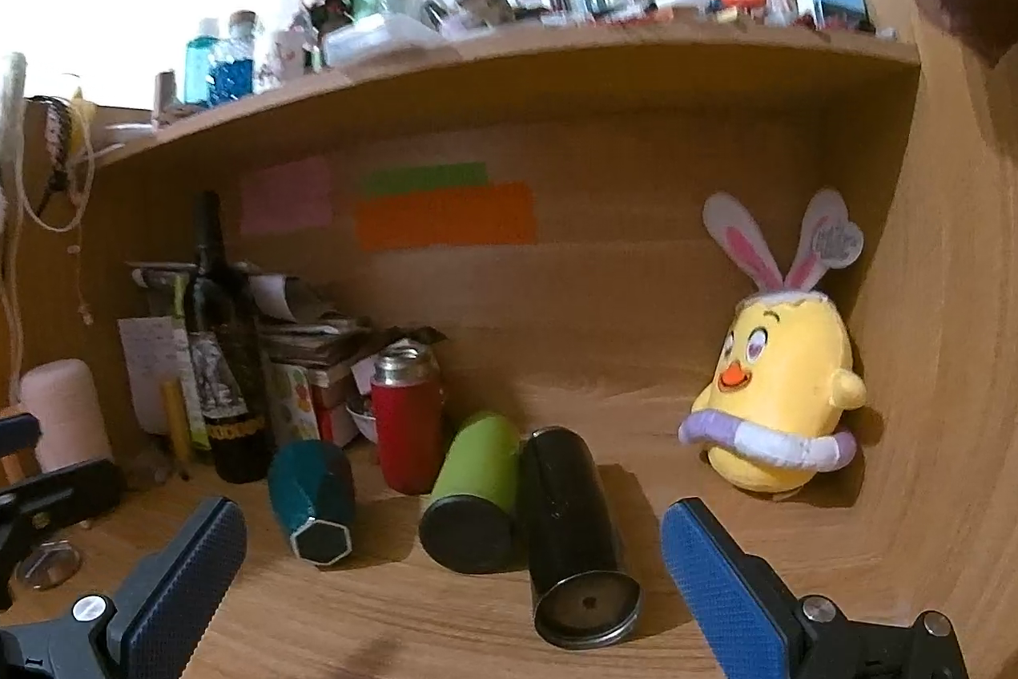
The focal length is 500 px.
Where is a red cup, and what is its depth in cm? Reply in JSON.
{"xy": [409, 422], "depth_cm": 42.7}
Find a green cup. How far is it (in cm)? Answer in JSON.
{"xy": [473, 499], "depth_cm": 31.6}
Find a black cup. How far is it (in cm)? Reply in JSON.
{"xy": [569, 539], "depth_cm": 26.8}
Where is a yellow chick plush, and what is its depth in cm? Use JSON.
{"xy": [778, 394], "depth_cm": 32.3}
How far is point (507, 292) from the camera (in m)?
0.531
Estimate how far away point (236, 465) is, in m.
0.470
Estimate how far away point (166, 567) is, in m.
0.079
